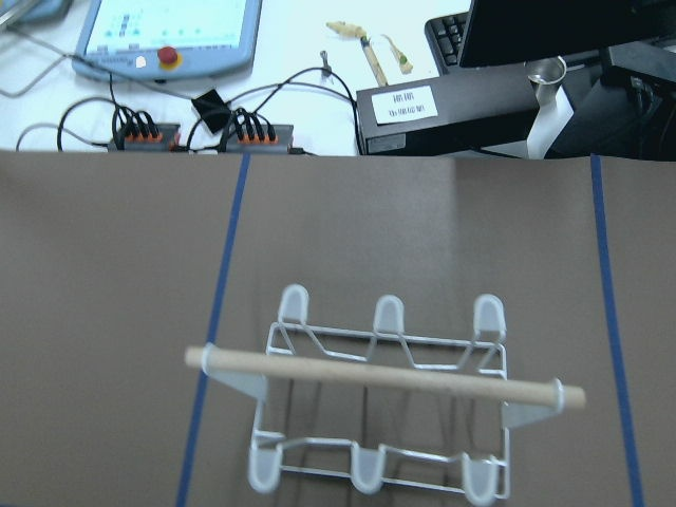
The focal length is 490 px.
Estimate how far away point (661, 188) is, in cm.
52.1
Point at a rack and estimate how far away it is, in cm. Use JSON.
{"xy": [468, 361], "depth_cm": 46.9}
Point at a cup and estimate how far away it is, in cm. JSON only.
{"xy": [545, 73], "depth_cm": 67.9}
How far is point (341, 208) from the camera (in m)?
0.550
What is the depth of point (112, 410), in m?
0.485
